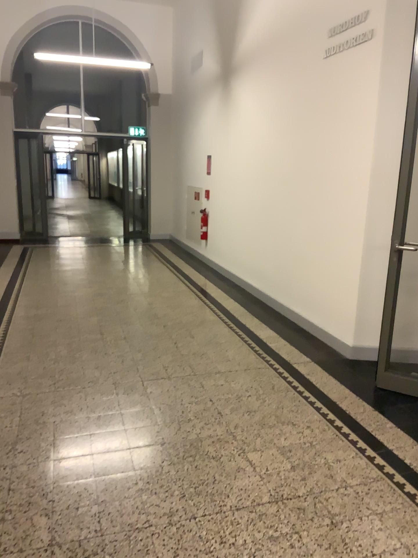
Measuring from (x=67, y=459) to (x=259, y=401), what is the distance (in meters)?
1.29

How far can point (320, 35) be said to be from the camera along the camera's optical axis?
4.16 metres

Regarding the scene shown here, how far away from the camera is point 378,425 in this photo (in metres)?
2.86

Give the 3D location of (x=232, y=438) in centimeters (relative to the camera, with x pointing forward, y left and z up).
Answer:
(268, -14, -95)

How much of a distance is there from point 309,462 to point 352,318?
5.48 feet

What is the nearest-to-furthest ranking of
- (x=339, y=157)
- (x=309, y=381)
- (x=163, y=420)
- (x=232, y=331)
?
(x=163, y=420) → (x=309, y=381) → (x=339, y=157) → (x=232, y=331)

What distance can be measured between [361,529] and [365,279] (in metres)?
2.15

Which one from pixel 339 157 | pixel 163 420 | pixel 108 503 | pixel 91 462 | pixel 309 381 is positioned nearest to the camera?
pixel 108 503

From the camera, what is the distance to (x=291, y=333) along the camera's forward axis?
446cm

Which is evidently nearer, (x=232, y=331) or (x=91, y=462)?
(x=91, y=462)

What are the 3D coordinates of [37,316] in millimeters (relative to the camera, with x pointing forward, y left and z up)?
(4719, 1736, -438)

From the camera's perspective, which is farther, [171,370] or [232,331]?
[232,331]

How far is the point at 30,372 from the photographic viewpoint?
11.3ft

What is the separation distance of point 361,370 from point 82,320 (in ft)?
8.71

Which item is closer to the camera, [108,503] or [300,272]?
[108,503]

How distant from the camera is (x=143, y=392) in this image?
10.5 feet

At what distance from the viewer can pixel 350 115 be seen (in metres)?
3.78

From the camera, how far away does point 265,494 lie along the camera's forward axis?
2.21 meters

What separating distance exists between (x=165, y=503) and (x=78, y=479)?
0.47 meters

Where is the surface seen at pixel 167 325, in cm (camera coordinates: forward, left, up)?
(457, 40, -51)

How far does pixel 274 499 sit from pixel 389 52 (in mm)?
3138

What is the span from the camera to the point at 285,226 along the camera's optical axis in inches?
195

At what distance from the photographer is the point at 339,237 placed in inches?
156
